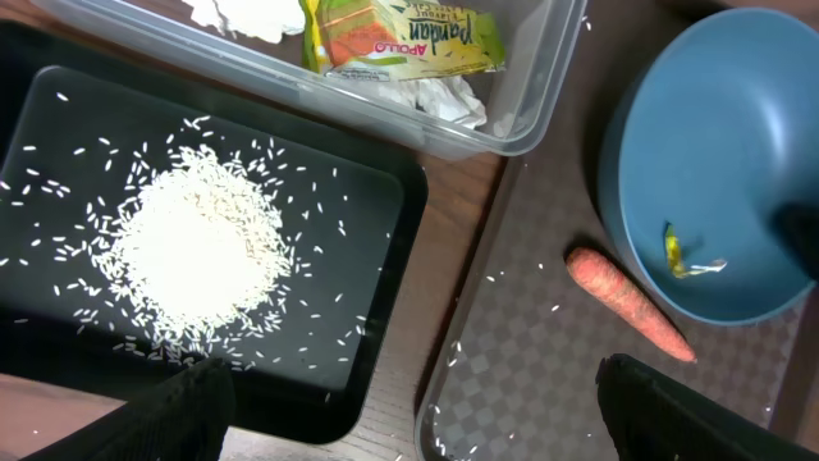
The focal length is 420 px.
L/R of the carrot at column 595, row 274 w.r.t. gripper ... right
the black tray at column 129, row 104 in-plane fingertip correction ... 0.185 meters to the left / 0.028 meters up
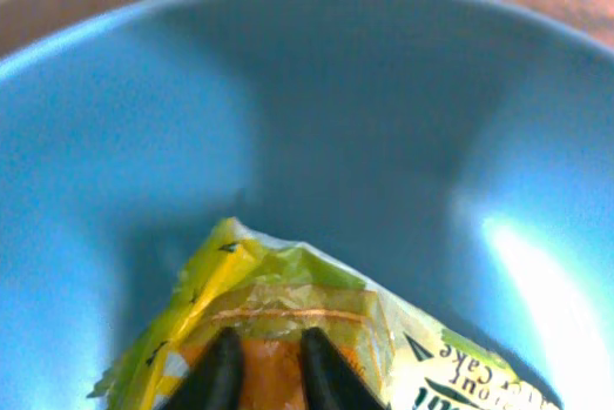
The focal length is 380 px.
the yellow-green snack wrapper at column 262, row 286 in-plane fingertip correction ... 0.000 meters to the left / 0.019 meters up
